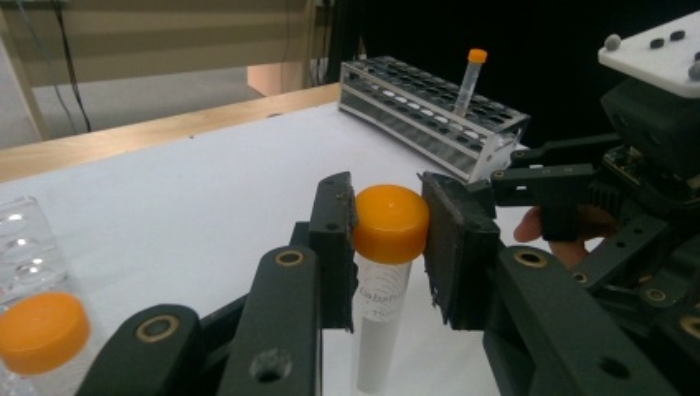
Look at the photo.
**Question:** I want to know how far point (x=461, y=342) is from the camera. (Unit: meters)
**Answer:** approximately 0.258 meters

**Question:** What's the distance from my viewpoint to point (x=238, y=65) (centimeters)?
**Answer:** approximately 159.6 centimeters

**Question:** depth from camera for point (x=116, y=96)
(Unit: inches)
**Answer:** approximately 75.0 inches

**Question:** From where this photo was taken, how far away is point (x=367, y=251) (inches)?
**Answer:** approximately 3.8 inches

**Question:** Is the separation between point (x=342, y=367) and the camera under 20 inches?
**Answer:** yes

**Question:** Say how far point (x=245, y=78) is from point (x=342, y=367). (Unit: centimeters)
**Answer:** approximately 243.6 centimeters

